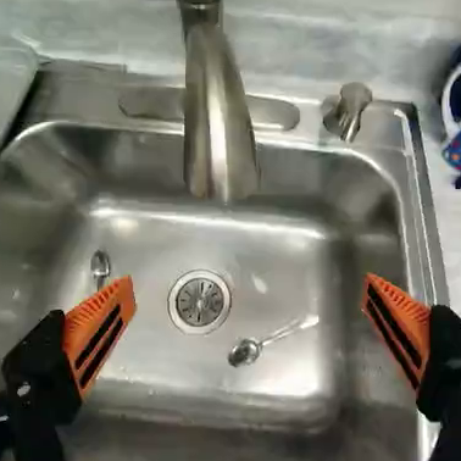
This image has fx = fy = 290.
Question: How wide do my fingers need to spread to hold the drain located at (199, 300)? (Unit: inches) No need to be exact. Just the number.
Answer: 4

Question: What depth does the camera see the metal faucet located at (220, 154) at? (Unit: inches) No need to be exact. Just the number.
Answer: 7

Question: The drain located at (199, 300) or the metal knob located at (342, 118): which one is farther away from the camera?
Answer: drain

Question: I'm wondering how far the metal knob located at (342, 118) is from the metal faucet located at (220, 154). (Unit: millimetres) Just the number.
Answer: 291

